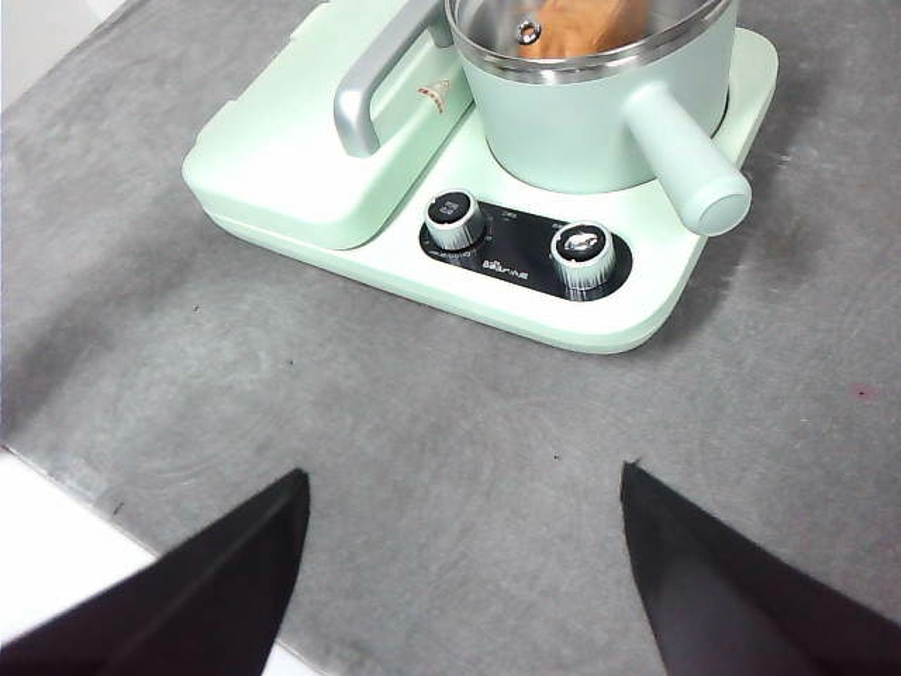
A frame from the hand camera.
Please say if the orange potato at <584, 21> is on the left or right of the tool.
right

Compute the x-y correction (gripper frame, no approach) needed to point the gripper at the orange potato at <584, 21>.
right by 6.4 cm and up by 10.5 cm

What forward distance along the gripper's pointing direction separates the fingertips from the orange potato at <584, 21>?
approx. 26.9 cm

